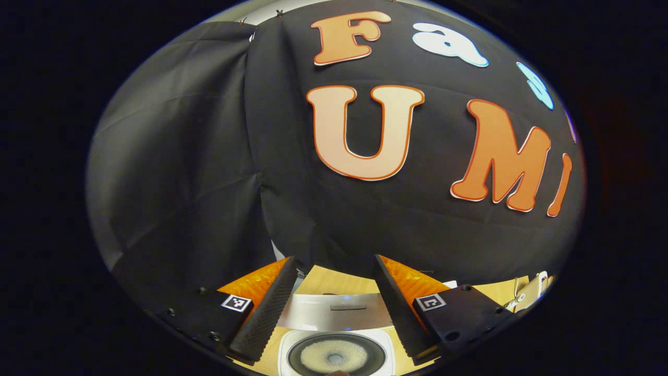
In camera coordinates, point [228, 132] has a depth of fifty centimetres.
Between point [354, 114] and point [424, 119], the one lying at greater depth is point [354, 114].
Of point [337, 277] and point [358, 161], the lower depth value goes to point [358, 161].
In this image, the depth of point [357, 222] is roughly fifty-six centimetres.
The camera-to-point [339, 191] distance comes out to fifty-five centimetres.
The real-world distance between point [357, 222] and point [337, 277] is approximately twenty-five centimetres.
